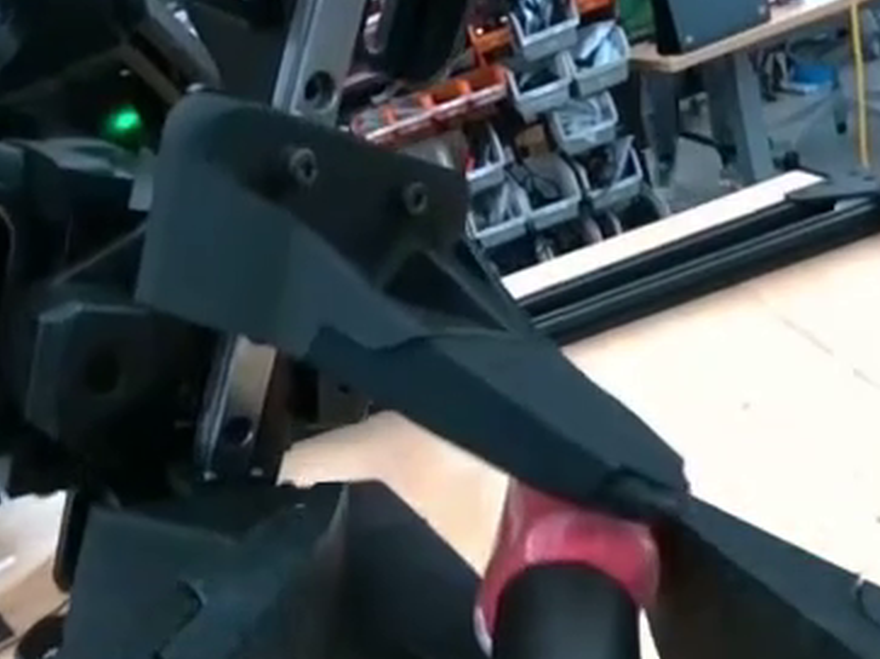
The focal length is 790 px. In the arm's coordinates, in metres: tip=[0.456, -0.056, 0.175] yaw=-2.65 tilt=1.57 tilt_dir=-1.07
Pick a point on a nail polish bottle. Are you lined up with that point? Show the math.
Nail polish bottle: at (563, 563)
Where the gripper would land if it went straight down: (486, 513)
Error right in the image ≈ 0.008 m
Error up in the image ≈ -0.020 m
Image right, in the arm's axes = (cos(yaw), sin(yaw)) = (cos(-2.65), sin(-2.65)) = (-0.882, -0.472)
Image up, in the arm's axes = (-sin(yaw), cos(yaw)) = (0.472, -0.882)
Move = error right × image right + error up × image up = 0.008 × (-0.882, -0.472) + (-0.020) × (0.472, -0.882) = (-0.016, 0.014) m
Goal = tip + move = (0.456, -0.056) + (-0.016, 0.014) = (0.440, -0.042) m
Distance to move = √((-0.016)² + 0.014²) = 0.021 m
Lined up (within 0.02 m)? 0.021 ≥ 0.02, so no
